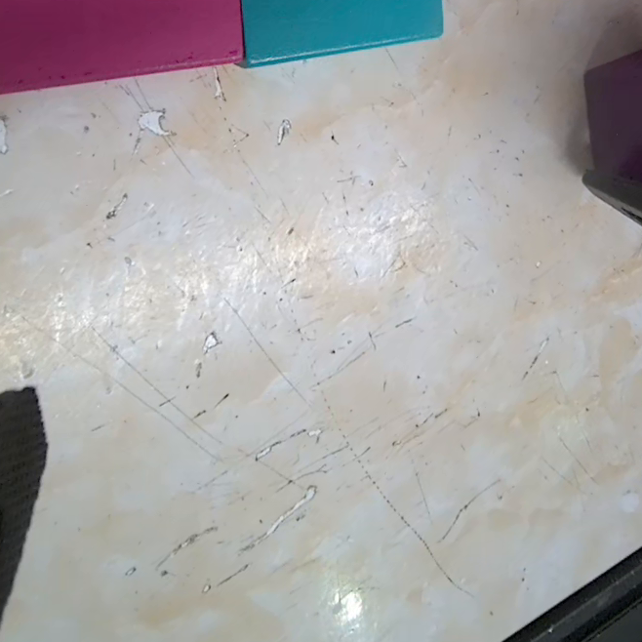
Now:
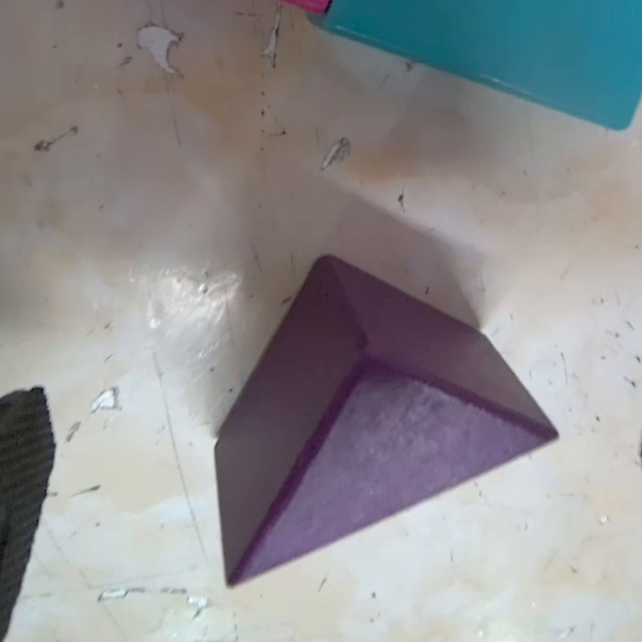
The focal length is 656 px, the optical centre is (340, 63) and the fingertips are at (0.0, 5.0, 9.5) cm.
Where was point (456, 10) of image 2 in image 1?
[316, 18]
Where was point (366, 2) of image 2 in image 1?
[264, 41]
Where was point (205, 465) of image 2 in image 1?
[283, 350]
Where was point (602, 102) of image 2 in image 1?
[423, 25]
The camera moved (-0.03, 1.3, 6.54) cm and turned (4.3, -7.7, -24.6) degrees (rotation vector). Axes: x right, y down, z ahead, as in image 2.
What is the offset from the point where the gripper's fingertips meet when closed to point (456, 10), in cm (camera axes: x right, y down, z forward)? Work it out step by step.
In image 1: (316, 18)
Lens distortion: small
With the camera's turn undone = (316, 18) rotated by (-4.3, 7.7, 24.6) degrees = (412, 79)
Disparity in y = 79 − 10 = 69 px
Pixels from centre = 79 − 63 = 16 px
Depth = (focal length × move down − pixels from centre × move ahead) / disparity = (656 × 1.3 − 16 × 6.54) / 69 = (852.8 − 104.64) / 69 = 748.16 / 69 = 10.8 cm
Right of the camera = (x − centre x) × depth / focal length = (456 − 340) × 10.8 / 656 = 1.9 cm
Down from the camera = (y − centre y) × depth / focal length = (10 − 63) × 10.8 / 656 = -0.9 cm
Offset = (right, down, depth) − fingertips = (1.9, -0.9, 10.8) − (0.0, 5.0, 9.5) = (1.9, -5.9, 1.3) cm
Between the fingers? no
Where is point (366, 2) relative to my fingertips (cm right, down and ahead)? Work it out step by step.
In image 1: (264, 41)
Lens distortion: small
With the camera's turn undone = (264, 41) rotated by (-4.3, 7.7, 24.6) degrees = (355, 78)
Disparity in y = 78 − 2 = 76 px
Pixels from centre = 78 − 63 = 15 px
Depth = (focal length × move down − pixels from centre × move ahead) / disparity = (656 × 1.3 − 15 × 6.54) / 76 = (852.8 − 98.1) / 76 = 754.7 / 76 = 9.9 cm
Right of the camera = (x − centre x) × depth / focal length = (366 − 340) × 9.9 / 656 = 0.4 cm
Down from the camera = (y − centre y) × depth / focal length = (2 − 63) × 9.9 / 656 = -0.9 cm
Offset = (right, down, depth) − fingertips = (0.4, -0.9, 9.9) − (0.0, 5.0, 9.5) = (0.4, -5.9, 0.4) cm
Between the fingers? no
